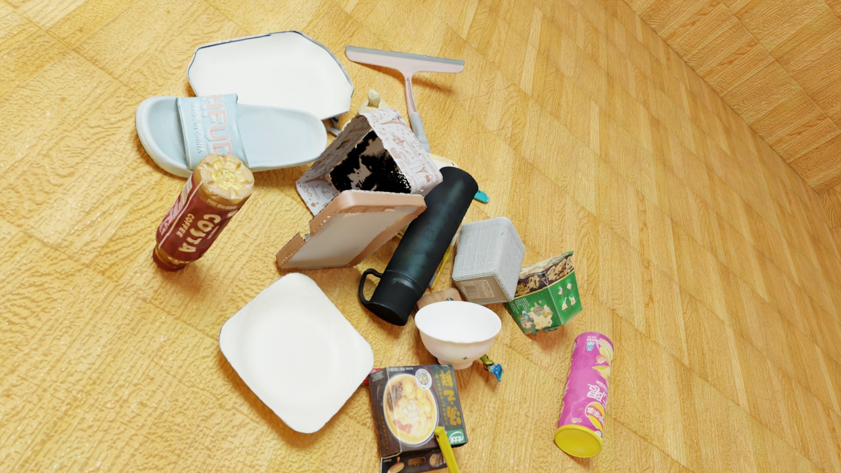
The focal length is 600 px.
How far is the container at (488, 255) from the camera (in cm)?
96.8
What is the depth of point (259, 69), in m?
0.886
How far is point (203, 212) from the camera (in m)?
0.611
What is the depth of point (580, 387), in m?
0.954
